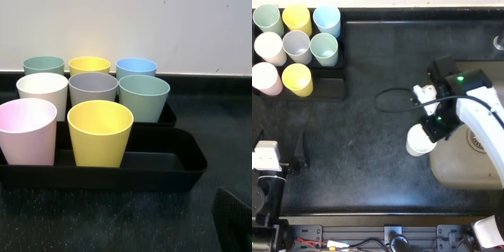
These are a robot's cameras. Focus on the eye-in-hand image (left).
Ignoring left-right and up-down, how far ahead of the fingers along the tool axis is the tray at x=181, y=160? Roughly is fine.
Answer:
20 centimeters.
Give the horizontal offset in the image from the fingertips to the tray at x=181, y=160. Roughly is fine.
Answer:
11 centimeters right.
